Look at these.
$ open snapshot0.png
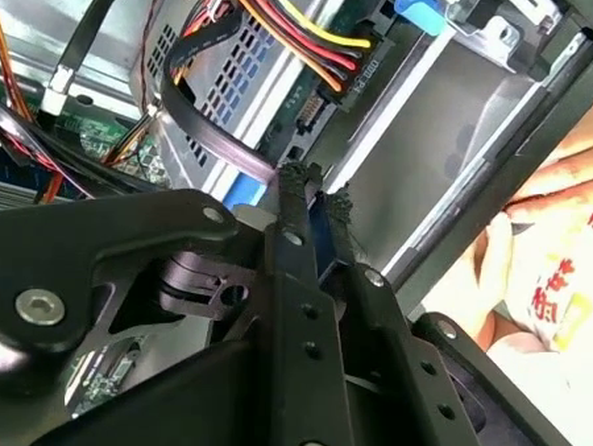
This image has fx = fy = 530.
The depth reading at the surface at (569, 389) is 0.628 m.
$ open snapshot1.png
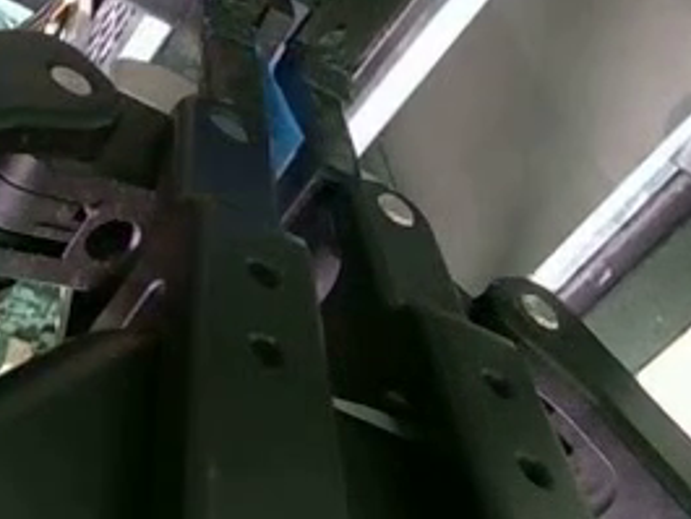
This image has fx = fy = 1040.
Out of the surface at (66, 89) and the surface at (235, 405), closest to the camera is the surface at (235, 405).
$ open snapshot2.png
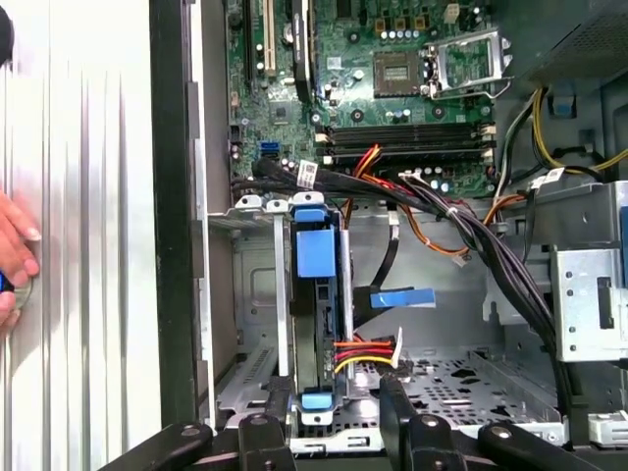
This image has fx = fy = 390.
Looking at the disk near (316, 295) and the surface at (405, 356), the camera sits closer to the disk near (316, 295).
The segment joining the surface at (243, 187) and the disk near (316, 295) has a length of 0.137 m.
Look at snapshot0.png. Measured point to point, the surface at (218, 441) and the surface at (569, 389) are 0.674 m apart.
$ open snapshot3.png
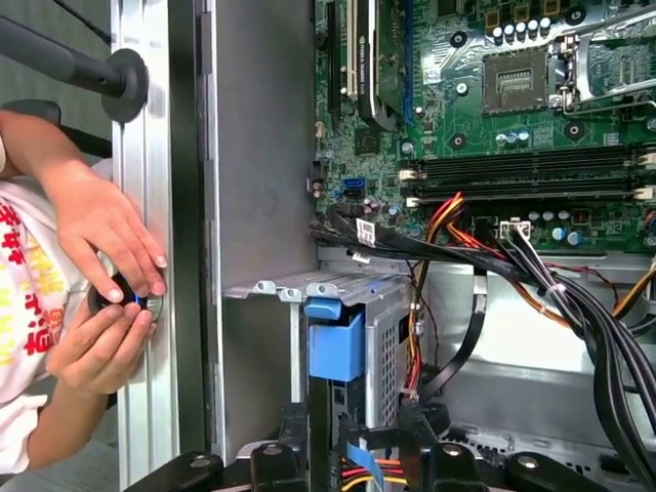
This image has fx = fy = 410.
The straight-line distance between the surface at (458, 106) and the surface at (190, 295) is 0.229 m.
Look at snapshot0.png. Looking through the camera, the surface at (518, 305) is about 0.722 m away.
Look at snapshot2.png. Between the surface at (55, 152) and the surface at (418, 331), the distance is 0.399 m.
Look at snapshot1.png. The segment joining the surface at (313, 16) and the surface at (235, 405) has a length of 0.102 m.
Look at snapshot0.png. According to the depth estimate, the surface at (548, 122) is 0.193 m from the camera.
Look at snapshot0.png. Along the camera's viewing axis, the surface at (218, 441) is 0.067 m out.
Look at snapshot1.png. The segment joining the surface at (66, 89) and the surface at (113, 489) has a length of 0.048 m.
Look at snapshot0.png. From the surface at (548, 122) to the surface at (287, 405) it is 0.166 m.
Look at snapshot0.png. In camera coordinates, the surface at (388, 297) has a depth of 0.121 m.
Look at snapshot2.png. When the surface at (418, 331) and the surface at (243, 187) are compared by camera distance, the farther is the surface at (418, 331).
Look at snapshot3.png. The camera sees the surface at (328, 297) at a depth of 0.199 m.
